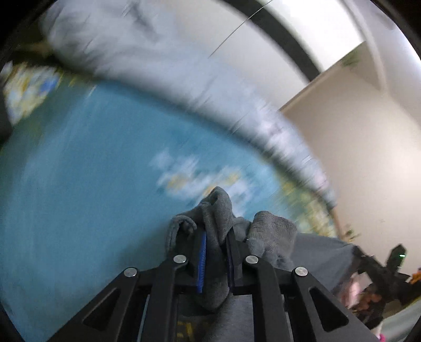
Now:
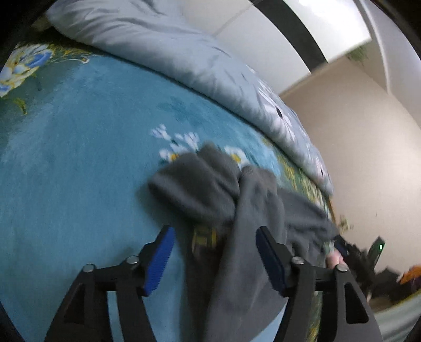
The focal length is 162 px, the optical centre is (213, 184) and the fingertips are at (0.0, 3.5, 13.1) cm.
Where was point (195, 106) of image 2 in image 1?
[193, 130]
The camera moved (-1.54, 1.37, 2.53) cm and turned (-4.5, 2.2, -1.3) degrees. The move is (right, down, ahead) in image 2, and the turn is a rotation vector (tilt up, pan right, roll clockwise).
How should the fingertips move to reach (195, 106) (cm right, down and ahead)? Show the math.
Match in image 1: (193, 130)
Lens distortion: small
Corrected for the turn = (193, 130) rotated by (4.5, -2.2, 1.3) degrees = (187, 115)
Parallax in y = 115 - 106 = 9 px, too small to triangulate
Estimated depth ≈ 28.9 cm
Right of the camera ≈ -3.5 cm
Down from the camera ≈ -15.4 cm
Offset = (right, down, depth) - fingertips = (-3.5, -15.4, 28.9) - (0.0, 3.5, 13.1) = (-3.5, -18.9, 15.8) cm
Would closing now pinch that exact spot? no
